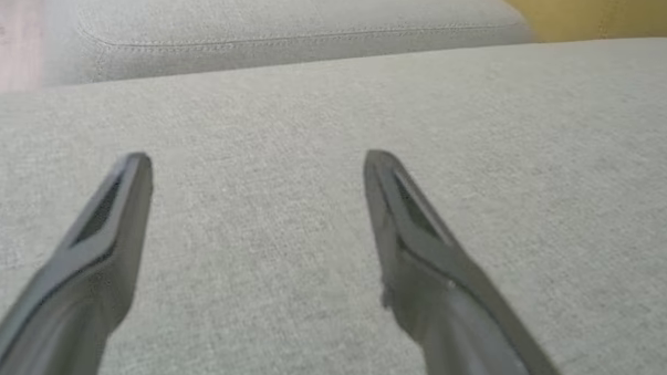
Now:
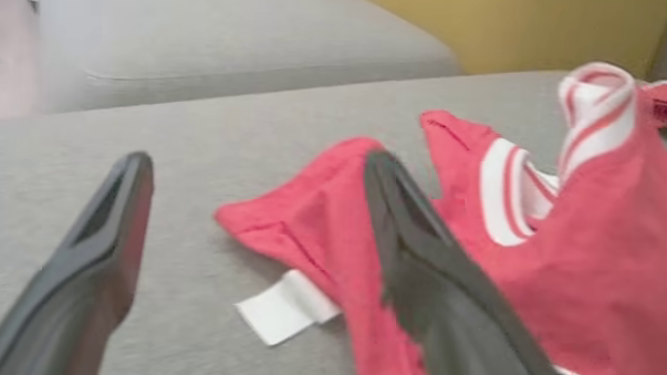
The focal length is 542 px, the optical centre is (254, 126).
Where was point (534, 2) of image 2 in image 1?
out of view
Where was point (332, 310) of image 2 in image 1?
out of view
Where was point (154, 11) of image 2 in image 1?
out of view
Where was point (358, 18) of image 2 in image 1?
out of view
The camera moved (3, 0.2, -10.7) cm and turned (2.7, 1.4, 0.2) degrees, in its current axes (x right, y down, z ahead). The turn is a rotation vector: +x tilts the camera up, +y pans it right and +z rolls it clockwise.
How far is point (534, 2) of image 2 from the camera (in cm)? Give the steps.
Match in image 1: out of view, so can't triangulate
Estimated depth ≈ 73.4 cm
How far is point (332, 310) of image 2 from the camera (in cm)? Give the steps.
Match in image 1: out of view, so can't triangulate
Estimated depth ≈ 23.6 cm
